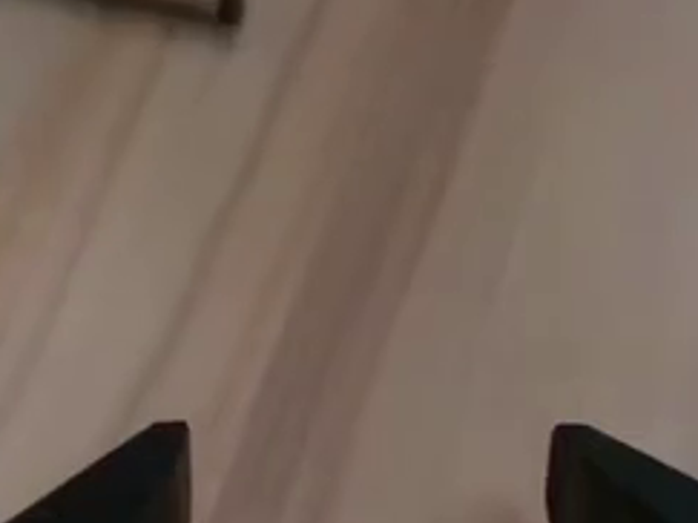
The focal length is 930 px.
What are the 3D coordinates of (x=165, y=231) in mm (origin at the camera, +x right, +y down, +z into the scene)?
(-47, -8, 235)

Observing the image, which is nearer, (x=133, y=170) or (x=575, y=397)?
(x=575, y=397)

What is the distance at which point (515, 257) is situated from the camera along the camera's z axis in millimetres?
231

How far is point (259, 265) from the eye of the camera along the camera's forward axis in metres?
0.231

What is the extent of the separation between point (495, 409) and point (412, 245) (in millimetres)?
46

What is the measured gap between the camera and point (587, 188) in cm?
23.9

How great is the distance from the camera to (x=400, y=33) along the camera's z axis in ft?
0.854

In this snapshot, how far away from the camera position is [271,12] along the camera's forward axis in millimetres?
264

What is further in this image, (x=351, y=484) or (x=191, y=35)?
(x=191, y=35)

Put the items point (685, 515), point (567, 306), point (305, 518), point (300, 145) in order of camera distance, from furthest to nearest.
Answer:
point (300, 145) → point (567, 306) → point (305, 518) → point (685, 515)

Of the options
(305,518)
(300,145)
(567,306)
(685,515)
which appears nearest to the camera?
(685,515)

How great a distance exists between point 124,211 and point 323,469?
0.277 feet

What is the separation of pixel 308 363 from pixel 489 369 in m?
0.042

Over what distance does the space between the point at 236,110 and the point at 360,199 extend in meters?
0.043

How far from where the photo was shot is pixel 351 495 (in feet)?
0.676

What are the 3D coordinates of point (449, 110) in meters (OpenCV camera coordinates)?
(0.026, -0.039, 0.249)

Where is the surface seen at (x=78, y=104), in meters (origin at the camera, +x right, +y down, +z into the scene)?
(-0.074, -0.043, 0.252)

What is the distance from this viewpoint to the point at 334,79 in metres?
0.254

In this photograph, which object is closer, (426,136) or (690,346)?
(690,346)

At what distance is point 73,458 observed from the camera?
0.689 ft

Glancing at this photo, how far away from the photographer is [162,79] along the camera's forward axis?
25.6 cm

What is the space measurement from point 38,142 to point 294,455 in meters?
0.111

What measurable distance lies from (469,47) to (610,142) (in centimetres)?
4.6
